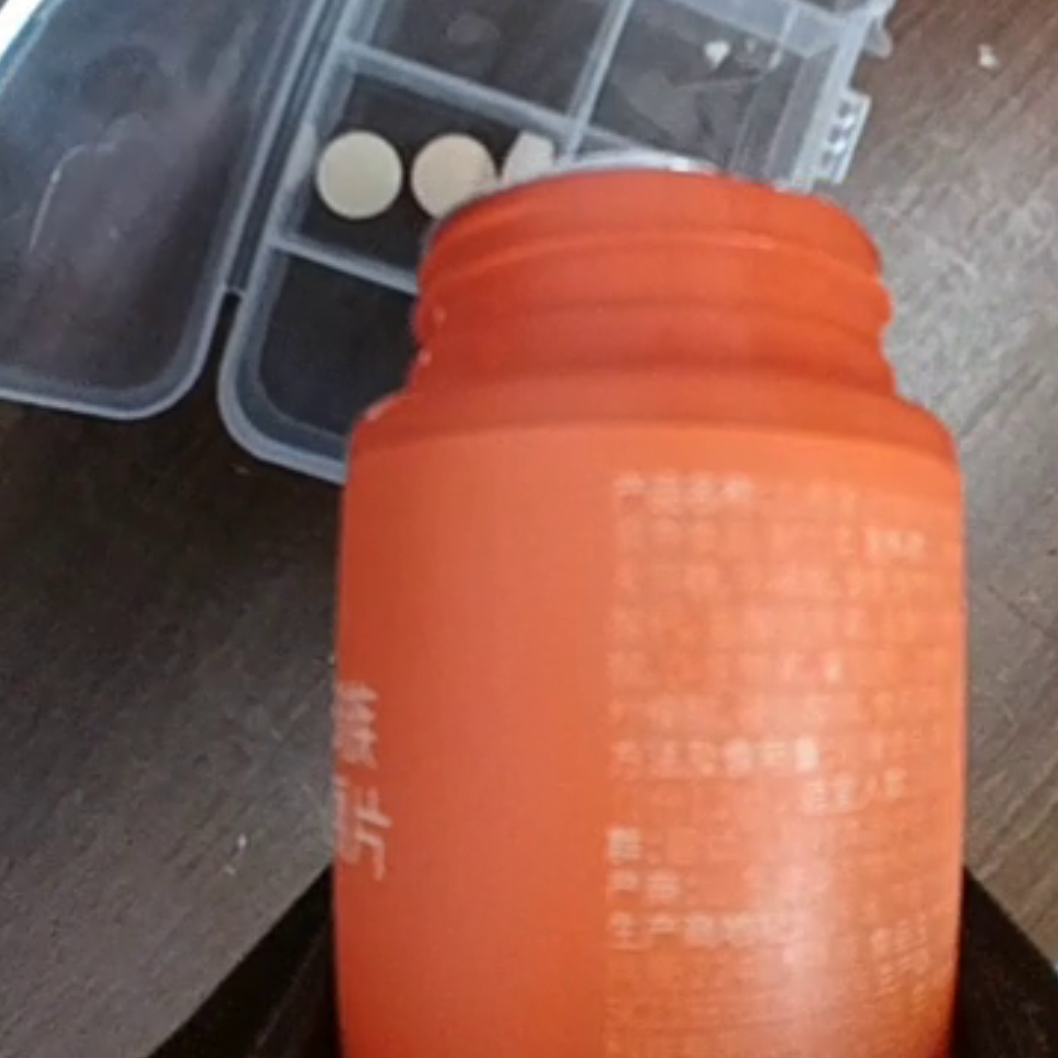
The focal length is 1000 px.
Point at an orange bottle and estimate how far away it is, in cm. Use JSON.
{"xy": [654, 625], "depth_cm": 6.0}
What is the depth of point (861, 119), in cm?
13.0
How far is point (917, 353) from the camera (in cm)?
15.0
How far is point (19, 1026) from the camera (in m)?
0.143
